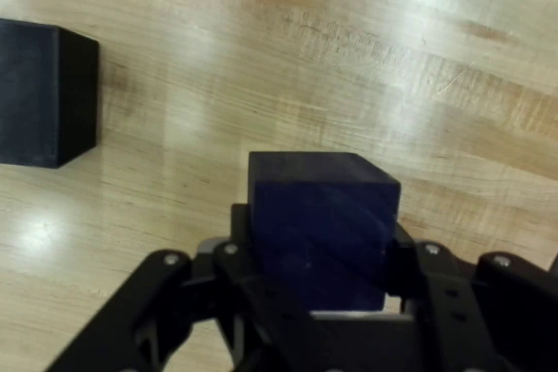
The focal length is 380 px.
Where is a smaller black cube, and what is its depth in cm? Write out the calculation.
Location: (322, 211)
Opposite edges: (249, 229), (394, 233)
Size in pixels = √((394 − 249)² + (233 − 229)²) = 145 px
Actual size ≈ 5.1 cm
Distance = focal length × actual size ÷ size in pixels = 380 × 5.1 ÷ 145 = 13.4 cm
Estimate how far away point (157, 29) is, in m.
0.234
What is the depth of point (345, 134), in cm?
25.8
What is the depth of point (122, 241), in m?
0.271
